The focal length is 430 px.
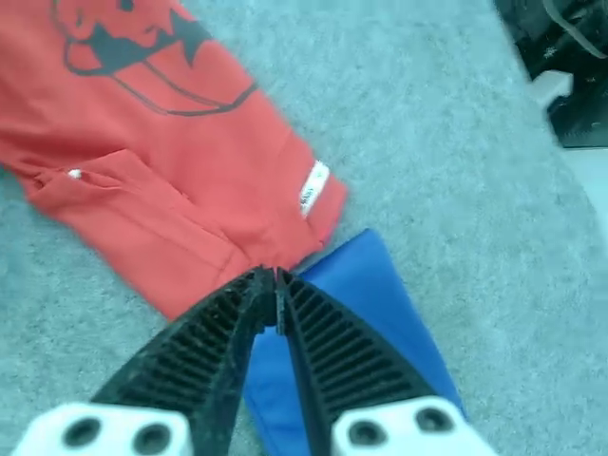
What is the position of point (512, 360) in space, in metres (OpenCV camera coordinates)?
(0.196, 0.125, 0.397)

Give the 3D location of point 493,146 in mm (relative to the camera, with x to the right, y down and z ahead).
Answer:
(165, -65, 367)

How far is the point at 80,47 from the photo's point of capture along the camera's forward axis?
0.830 ft

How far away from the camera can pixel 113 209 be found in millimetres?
261

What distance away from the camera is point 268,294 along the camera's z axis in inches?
4.93

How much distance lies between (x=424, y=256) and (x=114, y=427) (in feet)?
1.02

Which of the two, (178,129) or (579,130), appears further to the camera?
(579,130)

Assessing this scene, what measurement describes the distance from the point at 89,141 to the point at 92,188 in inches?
1.20

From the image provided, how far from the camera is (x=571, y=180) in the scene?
0.40 metres

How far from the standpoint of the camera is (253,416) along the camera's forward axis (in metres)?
0.28

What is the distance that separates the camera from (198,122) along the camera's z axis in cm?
28.0

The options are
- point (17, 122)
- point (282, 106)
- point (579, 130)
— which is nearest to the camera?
point (17, 122)

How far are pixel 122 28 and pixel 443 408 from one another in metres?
0.27

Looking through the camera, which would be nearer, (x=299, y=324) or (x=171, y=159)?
(x=299, y=324)

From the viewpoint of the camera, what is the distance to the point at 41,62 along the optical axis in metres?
0.25

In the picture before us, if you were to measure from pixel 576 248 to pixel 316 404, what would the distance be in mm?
419

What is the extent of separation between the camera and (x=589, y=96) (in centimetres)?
113.1

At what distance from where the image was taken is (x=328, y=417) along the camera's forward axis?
0.263 feet

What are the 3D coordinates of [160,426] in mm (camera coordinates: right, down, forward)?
(-23, 34, 73)

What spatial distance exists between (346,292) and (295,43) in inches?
6.95

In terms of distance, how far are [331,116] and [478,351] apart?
9.60 inches

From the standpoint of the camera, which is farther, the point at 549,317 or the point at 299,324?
the point at 549,317

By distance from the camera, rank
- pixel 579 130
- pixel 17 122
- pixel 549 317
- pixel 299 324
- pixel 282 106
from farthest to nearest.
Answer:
pixel 579 130 > pixel 549 317 > pixel 282 106 > pixel 17 122 > pixel 299 324
